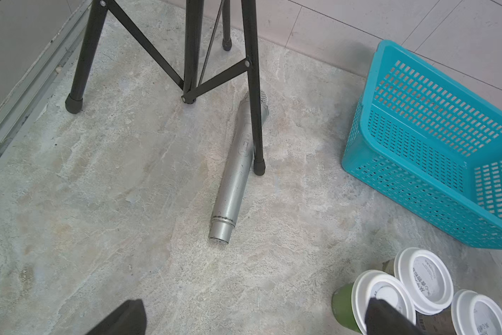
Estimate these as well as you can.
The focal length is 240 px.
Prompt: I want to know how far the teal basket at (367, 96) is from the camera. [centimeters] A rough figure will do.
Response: 35

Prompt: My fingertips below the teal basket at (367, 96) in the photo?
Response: yes

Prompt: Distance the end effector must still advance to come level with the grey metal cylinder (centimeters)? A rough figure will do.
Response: 23

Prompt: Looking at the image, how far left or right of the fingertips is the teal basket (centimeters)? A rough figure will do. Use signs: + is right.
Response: 16

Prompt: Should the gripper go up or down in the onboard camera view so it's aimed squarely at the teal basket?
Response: up

